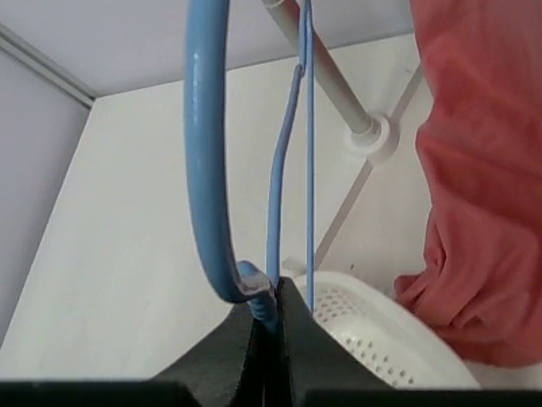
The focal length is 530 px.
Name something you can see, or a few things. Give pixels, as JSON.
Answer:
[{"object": "hanger", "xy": [216, 99]}]

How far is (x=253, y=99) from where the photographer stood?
30.57 inches

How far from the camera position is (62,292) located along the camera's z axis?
2.734ft

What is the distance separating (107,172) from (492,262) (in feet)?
2.24

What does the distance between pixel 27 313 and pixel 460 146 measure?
73.2cm

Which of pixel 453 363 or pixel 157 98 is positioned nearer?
pixel 453 363

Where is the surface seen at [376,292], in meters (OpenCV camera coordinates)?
(0.090, 0.076, 0.447)

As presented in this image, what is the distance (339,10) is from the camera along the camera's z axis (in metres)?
0.68

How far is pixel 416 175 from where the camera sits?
57.3cm

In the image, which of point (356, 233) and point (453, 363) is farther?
point (356, 233)

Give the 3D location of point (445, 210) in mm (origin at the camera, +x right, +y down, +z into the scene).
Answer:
(138, 5, 415)

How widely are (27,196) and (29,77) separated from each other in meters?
0.21

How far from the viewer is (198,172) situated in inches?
3.01

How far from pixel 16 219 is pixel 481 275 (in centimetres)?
80.7

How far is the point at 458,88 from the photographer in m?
0.45

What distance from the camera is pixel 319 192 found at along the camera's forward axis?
63.6cm

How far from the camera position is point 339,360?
89 mm

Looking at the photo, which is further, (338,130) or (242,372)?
(338,130)
